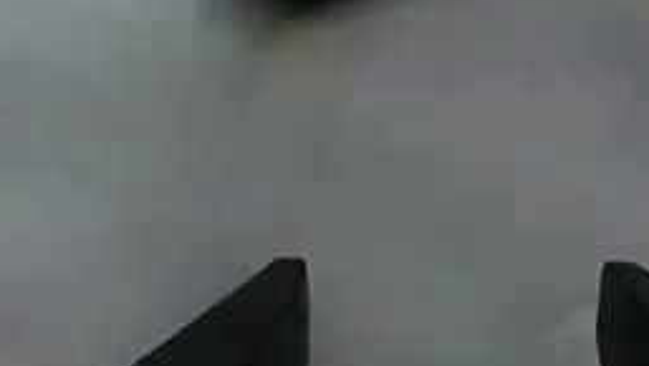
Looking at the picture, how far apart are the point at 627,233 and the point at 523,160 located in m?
0.03

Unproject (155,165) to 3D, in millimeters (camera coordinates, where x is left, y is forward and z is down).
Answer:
(42, 211, -5)

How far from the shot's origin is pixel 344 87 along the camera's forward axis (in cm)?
21.5

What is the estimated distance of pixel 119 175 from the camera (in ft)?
0.69

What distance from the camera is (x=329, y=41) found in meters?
0.22

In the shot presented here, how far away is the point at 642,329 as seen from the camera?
3.50 inches

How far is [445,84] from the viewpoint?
0.21 metres

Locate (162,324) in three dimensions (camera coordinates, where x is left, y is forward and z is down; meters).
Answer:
(0.037, 0.195, 0.033)

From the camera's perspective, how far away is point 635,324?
91mm

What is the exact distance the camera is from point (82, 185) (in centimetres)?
21.1

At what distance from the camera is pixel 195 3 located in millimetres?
227

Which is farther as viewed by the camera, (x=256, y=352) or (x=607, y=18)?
(x=607, y=18)

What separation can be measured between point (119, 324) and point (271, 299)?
0.369ft

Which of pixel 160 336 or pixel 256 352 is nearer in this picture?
pixel 256 352

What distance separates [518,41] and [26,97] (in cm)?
13.1

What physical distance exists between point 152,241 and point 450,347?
76 mm

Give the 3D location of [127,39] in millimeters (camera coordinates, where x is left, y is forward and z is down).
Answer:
(52, 224, -39)

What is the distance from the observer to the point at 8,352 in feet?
0.64

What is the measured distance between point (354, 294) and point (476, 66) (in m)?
0.07
